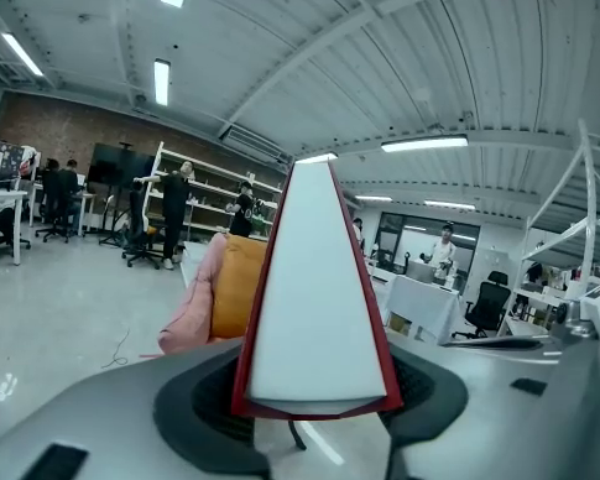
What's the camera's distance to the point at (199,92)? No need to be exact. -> I'd estimate 2.47m.
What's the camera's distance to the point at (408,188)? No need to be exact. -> I'd estimate 4.06m.
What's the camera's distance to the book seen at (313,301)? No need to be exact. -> I'd estimate 0.09m.
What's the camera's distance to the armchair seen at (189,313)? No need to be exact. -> I'd estimate 0.61m.
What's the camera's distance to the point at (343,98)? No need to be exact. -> I'd estimate 2.13m.
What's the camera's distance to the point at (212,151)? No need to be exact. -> I'd estimate 3.90m.
